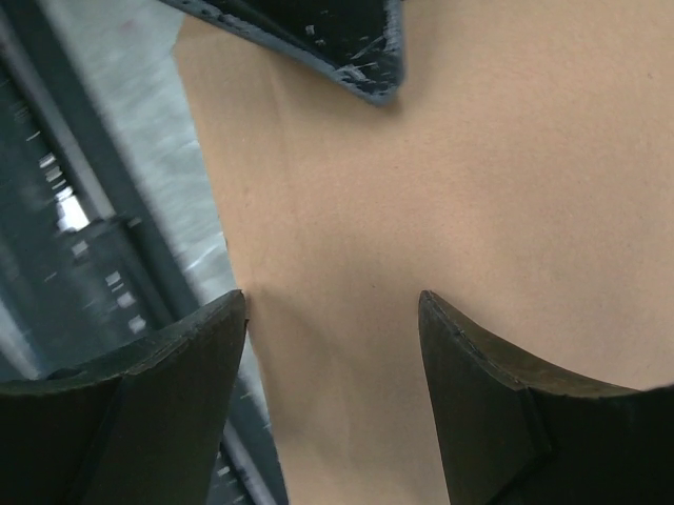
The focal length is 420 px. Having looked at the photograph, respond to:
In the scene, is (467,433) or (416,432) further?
(416,432)

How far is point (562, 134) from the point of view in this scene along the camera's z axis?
0.441ft

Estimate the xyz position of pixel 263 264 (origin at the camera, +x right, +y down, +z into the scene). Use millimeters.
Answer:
(-30, 5, 153)

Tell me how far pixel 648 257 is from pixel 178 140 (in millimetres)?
190

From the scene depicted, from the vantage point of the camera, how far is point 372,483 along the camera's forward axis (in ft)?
0.540

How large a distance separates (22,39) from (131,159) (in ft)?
0.231

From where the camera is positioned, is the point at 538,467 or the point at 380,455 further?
the point at 380,455

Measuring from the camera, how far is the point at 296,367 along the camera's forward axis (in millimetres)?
158

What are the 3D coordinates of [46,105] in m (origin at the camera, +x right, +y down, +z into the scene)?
(-0.136, -0.066, 0.187)

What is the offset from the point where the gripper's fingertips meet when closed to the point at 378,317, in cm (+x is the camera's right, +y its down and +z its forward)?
(1.8, 0.6, 0.1)

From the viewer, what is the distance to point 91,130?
0.187 metres

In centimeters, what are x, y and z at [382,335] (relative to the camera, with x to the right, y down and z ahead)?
(1.4, 3.1, 15.2)

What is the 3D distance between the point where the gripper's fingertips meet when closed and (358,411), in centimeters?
4.6

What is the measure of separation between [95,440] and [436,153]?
119mm

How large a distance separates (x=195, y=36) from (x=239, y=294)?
0.091 metres

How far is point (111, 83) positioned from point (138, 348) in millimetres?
144

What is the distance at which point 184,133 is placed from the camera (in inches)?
7.19

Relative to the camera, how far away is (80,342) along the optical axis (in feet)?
0.673

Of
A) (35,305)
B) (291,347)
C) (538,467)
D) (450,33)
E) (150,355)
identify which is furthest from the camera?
(35,305)

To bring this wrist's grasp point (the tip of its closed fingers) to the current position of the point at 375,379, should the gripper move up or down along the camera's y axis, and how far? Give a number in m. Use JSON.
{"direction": "down", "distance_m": 0.030}

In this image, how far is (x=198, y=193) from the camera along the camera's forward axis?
0.613ft

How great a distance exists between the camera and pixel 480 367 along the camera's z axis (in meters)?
0.081

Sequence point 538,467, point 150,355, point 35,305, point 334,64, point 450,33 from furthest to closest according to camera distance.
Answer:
point 35,305, point 450,33, point 334,64, point 150,355, point 538,467

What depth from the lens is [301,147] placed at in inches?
5.57

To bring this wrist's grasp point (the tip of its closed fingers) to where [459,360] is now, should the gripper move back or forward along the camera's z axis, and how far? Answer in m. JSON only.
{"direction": "back", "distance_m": 0.055}

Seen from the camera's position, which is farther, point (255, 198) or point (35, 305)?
point (35, 305)

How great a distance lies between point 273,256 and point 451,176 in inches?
2.70
